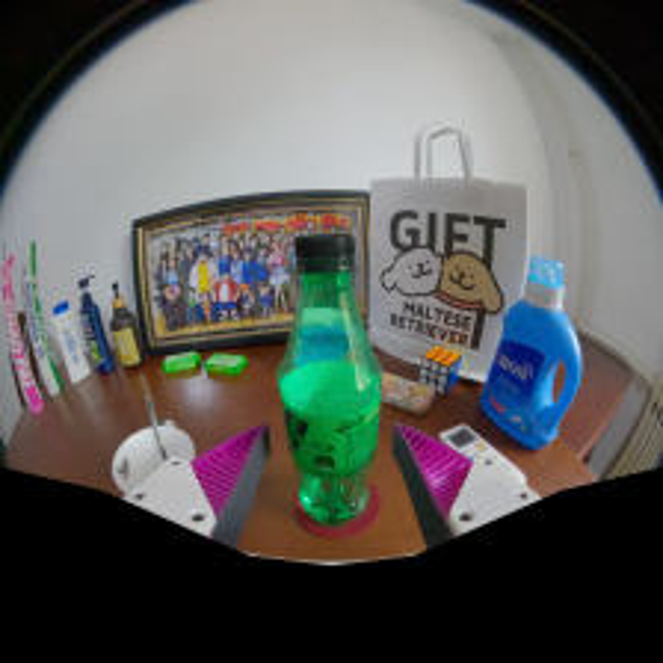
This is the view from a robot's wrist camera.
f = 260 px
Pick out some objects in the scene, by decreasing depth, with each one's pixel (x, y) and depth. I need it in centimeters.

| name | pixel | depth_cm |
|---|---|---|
| framed picture | [220, 270] | 55.1 |
| green small packet | [190, 359] | 49.7 |
| green small packet | [223, 362] | 48.1 |
| brown pump bottle | [125, 332] | 44.9 |
| white gift bag | [448, 258] | 39.2 |
| rubik's cube | [439, 368] | 38.8 |
| white remote control | [463, 439] | 27.7 |
| blue detergent bottle | [540, 335] | 23.0 |
| red round coaster | [368, 516] | 20.6 |
| white mug | [140, 454] | 18.1 |
| green plastic bottle | [330, 377] | 13.7 |

